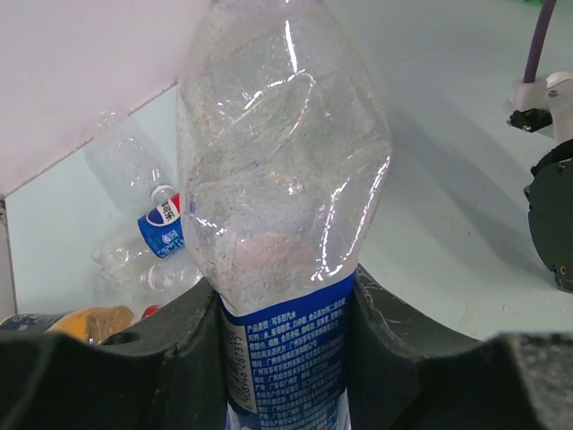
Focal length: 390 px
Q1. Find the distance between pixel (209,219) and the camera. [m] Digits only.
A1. 0.086

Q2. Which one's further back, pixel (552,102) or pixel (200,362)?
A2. pixel (552,102)

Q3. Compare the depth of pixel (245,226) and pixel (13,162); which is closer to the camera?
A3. pixel (245,226)

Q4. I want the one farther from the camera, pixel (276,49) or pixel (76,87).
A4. pixel (76,87)

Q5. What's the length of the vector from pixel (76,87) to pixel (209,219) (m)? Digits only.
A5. 0.630

